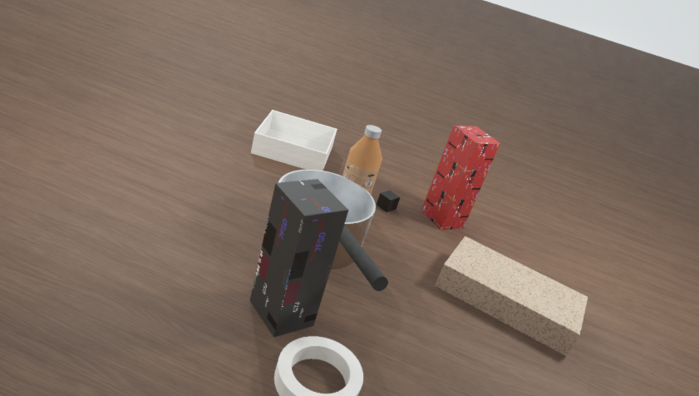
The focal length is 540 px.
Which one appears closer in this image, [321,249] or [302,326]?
[321,249]

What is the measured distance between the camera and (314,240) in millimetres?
674

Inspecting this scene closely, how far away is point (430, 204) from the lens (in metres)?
1.13

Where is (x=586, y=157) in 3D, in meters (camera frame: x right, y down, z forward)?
(0.771, -0.131, 1.760)

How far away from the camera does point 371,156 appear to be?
3.294ft

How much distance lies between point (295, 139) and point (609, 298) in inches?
29.84

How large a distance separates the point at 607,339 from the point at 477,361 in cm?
28.7

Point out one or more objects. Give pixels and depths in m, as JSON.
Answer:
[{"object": "box", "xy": [514, 294], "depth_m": 0.887}, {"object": "block", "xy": [387, 200], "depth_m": 1.102}]

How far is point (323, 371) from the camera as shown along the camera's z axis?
0.71 metres

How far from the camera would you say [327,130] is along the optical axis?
1.29 m

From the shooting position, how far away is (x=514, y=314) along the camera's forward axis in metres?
0.88

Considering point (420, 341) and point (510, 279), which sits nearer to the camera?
point (420, 341)

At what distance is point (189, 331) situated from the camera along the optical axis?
707 millimetres

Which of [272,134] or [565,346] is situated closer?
[565,346]

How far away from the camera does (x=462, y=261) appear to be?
0.93 meters

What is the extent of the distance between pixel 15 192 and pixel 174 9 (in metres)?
1.35

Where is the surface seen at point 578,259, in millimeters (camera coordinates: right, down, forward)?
(485, 131, 1149)

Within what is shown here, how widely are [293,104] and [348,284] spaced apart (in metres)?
0.75
